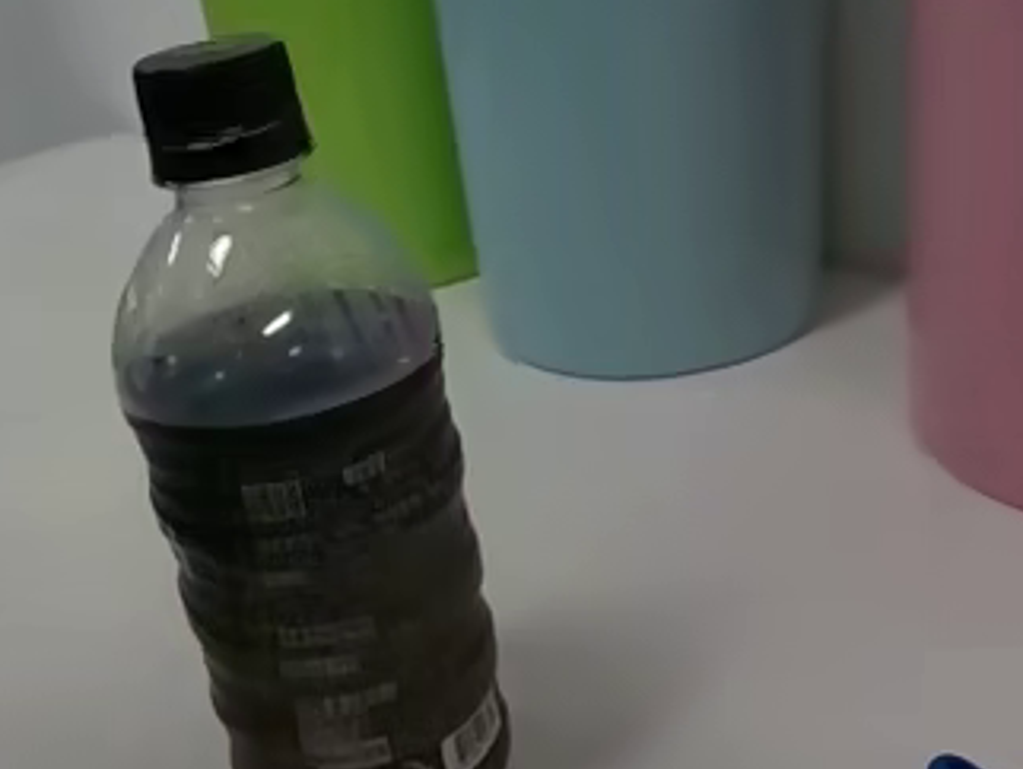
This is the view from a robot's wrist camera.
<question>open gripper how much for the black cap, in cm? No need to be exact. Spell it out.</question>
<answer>three centimetres</answer>
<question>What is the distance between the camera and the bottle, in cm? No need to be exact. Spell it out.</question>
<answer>twenty-four centimetres</answer>
